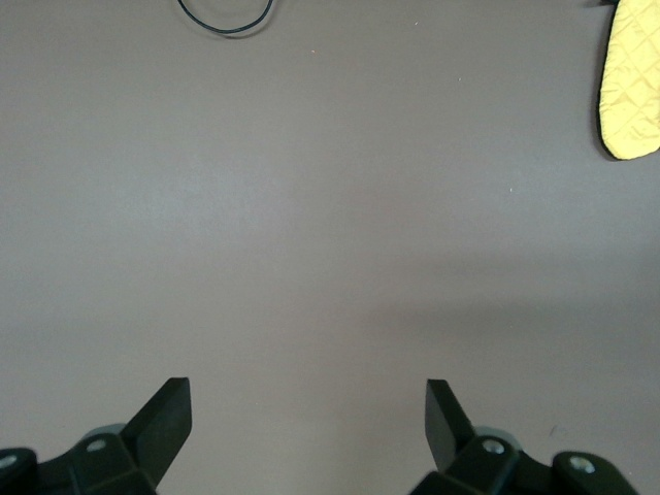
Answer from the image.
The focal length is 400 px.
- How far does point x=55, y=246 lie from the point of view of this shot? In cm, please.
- 59.7 cm.
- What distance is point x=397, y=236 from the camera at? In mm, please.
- It's 593 mm away.
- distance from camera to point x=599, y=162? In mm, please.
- Around 586 mm.
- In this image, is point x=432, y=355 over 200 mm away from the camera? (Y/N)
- Y
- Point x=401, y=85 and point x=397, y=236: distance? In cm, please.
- It's about 22.1 cm.
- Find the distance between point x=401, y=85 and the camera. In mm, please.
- It's about 581 mm away.
